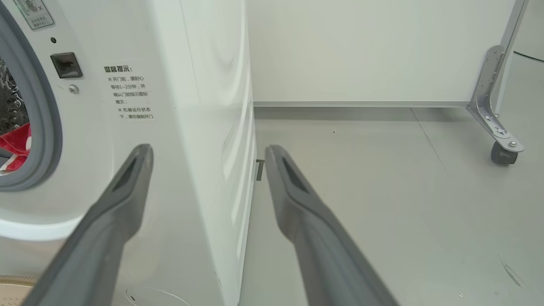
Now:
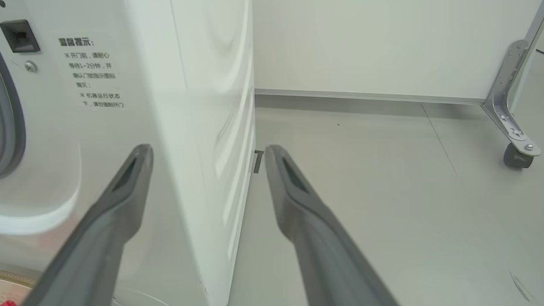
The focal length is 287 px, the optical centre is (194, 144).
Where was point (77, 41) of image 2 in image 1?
[118, 68]
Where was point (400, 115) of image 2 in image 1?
[391, 121]
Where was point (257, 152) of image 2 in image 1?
[258, 161]
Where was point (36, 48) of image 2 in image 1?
[79, 74]
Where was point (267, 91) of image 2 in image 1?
[265, 104]
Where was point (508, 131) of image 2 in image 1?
[493, 130]
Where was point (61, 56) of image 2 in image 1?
[105, 80]
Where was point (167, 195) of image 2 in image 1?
[186, 192]
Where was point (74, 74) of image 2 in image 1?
[114, 94]
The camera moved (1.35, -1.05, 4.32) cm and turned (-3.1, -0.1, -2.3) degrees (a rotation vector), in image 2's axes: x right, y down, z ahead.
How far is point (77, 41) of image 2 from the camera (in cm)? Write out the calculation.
Match in image 1: (118, 68)
Lens distortion: small
With the camera's turn undone = (118, 68) rotated by (3.1, 0.1, 2.3) degrees = (121, 48)
Parallax in x = 121 - 77 = 44 px
Pixels from centre = 121 - 194 = -73 px
Depth = (focal length * move right - pixels from centre * move ahead) / parallax = (287 * 1.35 - (-73) * 4.32) / 44 = (387.45 - (-315.36)) / 44 = 702.81 / 44 = 16.0 cm
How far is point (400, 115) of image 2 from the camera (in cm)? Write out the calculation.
Match in image 1: (391, 121)
Lens distortion: small
With the camera's turn undone = (391, 121) rotated by (3.1, 0.1, 2.3) degrees = (394, 113)
Parallax in x = 394 - 400 = -6 px, too small to triangulate
Depth by eye ≈ 80.5 cm
